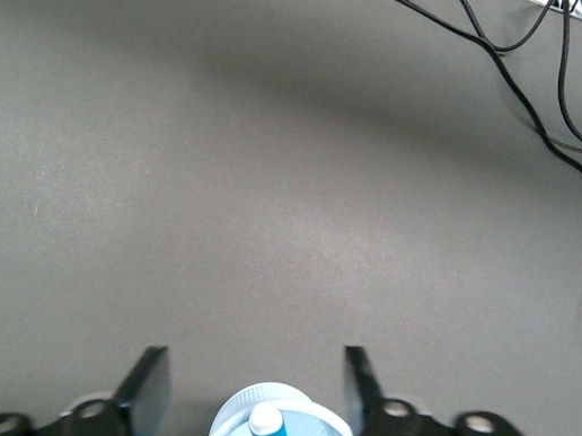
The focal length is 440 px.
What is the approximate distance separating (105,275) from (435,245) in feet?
0.82

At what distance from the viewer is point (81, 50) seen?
0.34m

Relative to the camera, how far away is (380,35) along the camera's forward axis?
0.40 meters

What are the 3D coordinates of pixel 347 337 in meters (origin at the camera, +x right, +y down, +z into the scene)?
(0.041, 0.087, 0.321)

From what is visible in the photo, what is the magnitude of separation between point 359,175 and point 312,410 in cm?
19.2

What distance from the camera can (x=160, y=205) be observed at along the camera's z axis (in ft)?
1.06

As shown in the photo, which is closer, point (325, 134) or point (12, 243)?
point (12, 243)

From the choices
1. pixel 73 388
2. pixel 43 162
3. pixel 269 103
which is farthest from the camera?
pixel 269 103

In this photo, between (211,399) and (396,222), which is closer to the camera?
(211,399)

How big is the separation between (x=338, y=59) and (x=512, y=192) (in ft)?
0.61

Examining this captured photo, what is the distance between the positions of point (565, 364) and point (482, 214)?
13.1 centimetres

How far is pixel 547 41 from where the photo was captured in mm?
424

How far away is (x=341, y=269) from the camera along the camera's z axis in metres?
0.33

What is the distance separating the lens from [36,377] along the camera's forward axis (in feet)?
0.92

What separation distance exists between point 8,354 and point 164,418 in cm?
11.2

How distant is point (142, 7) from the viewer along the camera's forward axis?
363mm

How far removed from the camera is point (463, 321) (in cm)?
33.8

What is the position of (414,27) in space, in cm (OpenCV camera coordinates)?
(11.3, -17.5, 40.3)

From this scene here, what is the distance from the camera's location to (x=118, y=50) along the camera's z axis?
0.35 m

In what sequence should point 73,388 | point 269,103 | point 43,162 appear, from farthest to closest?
point 269,103, point 43,162, point 73,388

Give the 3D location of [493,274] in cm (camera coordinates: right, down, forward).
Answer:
(16.1, 4.5, 35.2)

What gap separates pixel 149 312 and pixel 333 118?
210 millimetres

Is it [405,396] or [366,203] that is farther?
[366,203]
